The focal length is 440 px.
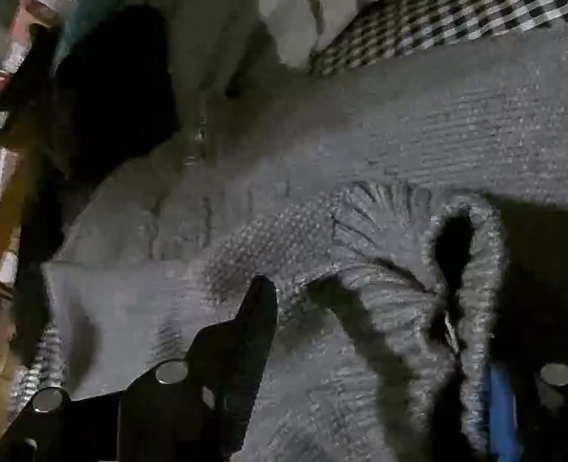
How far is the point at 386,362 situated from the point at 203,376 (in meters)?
0.066

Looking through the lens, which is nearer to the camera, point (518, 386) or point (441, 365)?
point (518, 386)

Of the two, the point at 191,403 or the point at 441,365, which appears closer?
the point at 191,403

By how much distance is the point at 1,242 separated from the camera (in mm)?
867

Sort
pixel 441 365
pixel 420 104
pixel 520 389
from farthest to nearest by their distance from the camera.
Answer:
1. pixel 420 104
2. pixel 441 365
3. pixel 520 389

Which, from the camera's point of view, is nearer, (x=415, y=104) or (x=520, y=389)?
(x=520, y=389)

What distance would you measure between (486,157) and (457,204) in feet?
0.103

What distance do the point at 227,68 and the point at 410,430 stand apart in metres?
0.339

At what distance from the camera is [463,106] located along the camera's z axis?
0.154 meters

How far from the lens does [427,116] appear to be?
16.7 cm

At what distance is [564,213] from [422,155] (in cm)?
6.3

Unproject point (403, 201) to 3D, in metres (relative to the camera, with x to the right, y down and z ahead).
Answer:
(0.040, -0.010, 0.142)

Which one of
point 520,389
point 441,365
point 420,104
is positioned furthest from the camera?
point 420,104

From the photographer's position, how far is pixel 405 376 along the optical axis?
121mm

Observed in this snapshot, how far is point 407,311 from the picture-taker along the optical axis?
127 mm

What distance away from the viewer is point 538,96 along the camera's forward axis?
0.127 m

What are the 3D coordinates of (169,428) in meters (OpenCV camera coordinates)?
(-0.021, 0.035, 0.070)

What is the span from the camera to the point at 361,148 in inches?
7.55

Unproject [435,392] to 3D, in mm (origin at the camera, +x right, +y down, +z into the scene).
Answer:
(40, 46, 111)

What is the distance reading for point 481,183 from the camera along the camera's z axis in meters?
0.139

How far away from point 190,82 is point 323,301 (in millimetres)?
316

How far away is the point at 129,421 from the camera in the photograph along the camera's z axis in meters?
0.071
